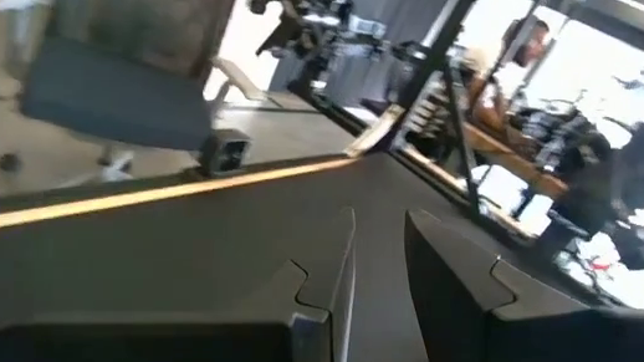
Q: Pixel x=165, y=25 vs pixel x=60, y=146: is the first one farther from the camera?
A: Yes
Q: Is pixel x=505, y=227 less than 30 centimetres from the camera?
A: No
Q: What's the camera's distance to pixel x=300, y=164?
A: 61.6 centimetres
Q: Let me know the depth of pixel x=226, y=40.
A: 233.7 centimetres
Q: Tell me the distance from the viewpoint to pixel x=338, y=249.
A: 8.1 centimetres
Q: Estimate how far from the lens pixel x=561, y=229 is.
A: 67.9 centimetres
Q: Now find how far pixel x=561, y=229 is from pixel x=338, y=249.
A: 73.1 centimetres
